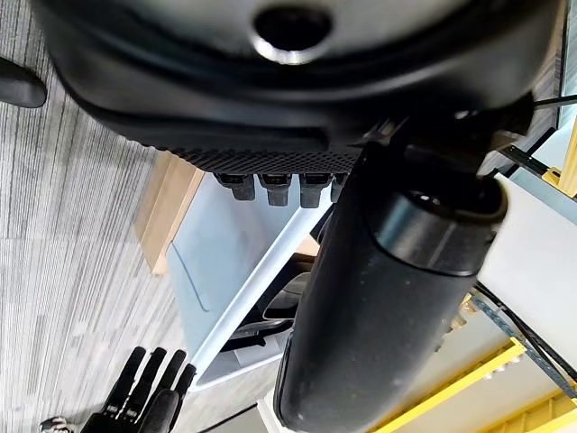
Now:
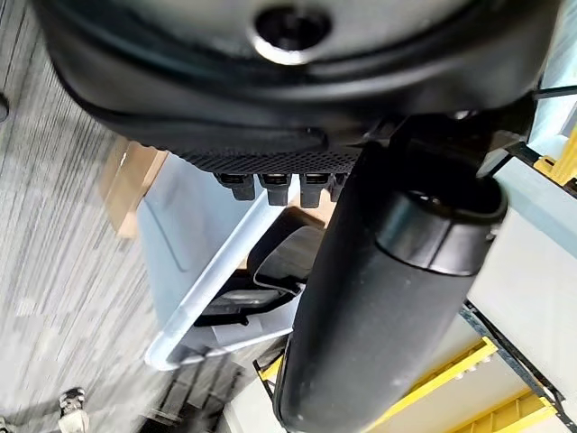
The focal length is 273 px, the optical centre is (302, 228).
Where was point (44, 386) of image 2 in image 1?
[98, 390]
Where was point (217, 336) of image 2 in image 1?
[239, 359]
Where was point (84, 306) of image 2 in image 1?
[129, 323]
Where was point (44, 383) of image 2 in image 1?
[99, 389]
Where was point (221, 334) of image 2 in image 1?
[243, 356]
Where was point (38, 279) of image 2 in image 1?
[90, 305]
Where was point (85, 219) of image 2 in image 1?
[125, 254]
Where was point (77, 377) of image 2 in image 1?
hidden
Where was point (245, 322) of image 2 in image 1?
[263, 343]
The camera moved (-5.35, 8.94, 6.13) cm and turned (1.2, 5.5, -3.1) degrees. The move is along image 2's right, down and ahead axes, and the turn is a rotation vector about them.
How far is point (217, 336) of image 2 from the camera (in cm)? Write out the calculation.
Match in image 1: (239, 359)
Lens distortion: small
Corrected for the turn = (239, 359) rotated by (-1.2, -5.5, 3.1) degrees = (202, 366)
Parallax in y = 366 - 336 = 30 px
Pixels from centre = 366 - 228 = 138 px
Depth = (focal length · move down - pixels from centre · move ahead) / parallax = (273 · 8.94 - 138 · 6.13) / 30 = (2440.62 - 845.94) / 30 = 1594.68 / 30 = 53.2 cm
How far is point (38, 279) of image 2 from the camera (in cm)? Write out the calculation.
Match in image 1: (90, 305)
Lens distortion: small
Corrected for the turn = (90, 305) rotated by (-1.2, -5.5, 3.1) degrees = (38, 305)
Parallax in y = 305 - 279 = 26 px
Pixels from centre = 305 - 228 = 77 px
Depth = (focal length · move down - pixels from centre · move ahead) / parallax = (273 · 8.94 - 77 · 6.13) / 26 = (2440.62 - 472.01) / 26 = 1968.61 / 26 = 75.7 cm
